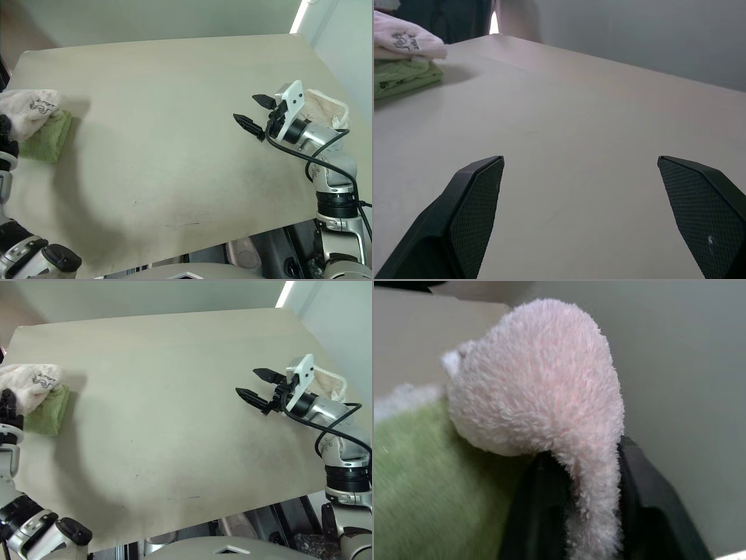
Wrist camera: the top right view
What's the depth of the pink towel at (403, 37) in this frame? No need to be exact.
44 cm
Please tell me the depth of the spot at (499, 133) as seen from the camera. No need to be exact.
33 cm
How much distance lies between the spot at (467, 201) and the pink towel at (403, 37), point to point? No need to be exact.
52 cm
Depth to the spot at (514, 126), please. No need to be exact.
35 cm
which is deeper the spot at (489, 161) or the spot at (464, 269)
The spot at (489, 161)
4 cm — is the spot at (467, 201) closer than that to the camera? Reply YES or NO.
NO
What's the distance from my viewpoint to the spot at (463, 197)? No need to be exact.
7 cm
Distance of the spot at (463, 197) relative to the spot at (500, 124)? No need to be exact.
30 cm
